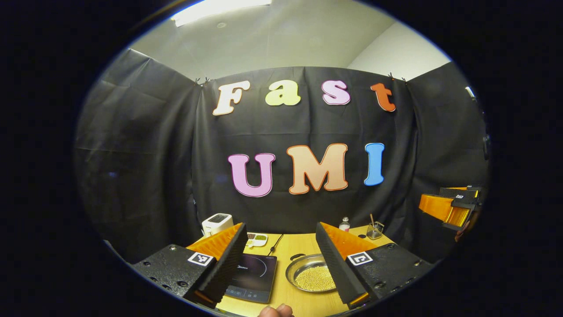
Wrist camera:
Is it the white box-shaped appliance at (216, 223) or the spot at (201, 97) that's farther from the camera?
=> the spot at (201, 97)
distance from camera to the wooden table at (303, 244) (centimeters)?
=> roughly 64.1 cm
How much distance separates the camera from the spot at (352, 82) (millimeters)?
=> roughly 712 mm
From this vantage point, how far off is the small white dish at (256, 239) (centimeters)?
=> roughly 69.6 cm
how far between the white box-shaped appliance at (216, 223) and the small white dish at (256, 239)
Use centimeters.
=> roughly 25.4 cm
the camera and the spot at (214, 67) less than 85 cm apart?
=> no
